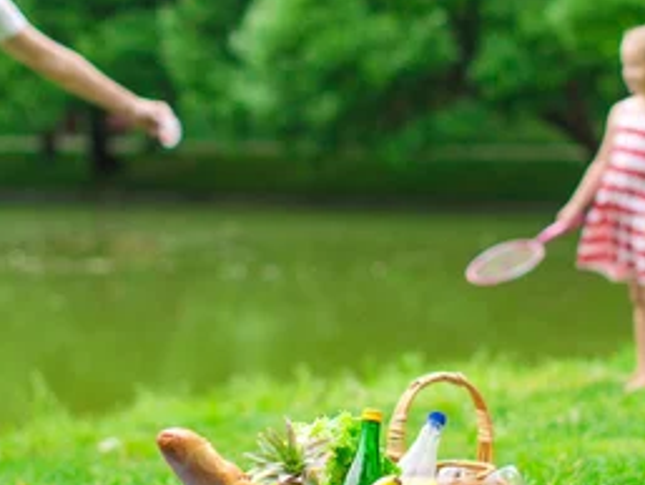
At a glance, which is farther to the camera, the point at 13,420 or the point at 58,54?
the point at 13,420

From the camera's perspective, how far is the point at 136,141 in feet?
129

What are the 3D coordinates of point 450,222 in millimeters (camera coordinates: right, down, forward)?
(1976, -310, 27530)

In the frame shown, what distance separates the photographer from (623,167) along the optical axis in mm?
8933

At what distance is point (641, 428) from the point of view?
291 inches

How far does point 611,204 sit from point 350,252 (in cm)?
1305

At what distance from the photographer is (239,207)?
31330mm

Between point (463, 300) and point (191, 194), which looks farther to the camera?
point (191, 194)

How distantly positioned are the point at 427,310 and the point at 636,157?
6836 mm

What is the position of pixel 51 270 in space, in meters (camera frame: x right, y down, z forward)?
(-2.96, 0.30, 19.65)

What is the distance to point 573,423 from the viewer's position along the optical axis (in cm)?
777

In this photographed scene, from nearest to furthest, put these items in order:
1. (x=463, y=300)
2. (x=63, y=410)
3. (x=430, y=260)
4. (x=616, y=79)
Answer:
(x=63, y=410)
(x=463, y=300)
(x=430, y=260)
(x=616, y=79)

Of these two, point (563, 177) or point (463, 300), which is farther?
point (563, 177)

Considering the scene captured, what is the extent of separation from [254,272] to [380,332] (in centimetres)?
551

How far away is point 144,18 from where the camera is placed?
3230 centimetres

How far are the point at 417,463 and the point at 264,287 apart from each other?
499 inches

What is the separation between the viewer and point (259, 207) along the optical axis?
3130 centimetres

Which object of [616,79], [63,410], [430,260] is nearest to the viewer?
[63,410]

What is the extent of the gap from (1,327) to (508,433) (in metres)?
7.88

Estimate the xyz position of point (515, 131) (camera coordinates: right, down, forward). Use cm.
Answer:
(463, -265, 4267)

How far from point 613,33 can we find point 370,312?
38.5 feet

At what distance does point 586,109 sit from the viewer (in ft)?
98.5

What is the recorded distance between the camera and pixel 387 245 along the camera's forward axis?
23.2 m
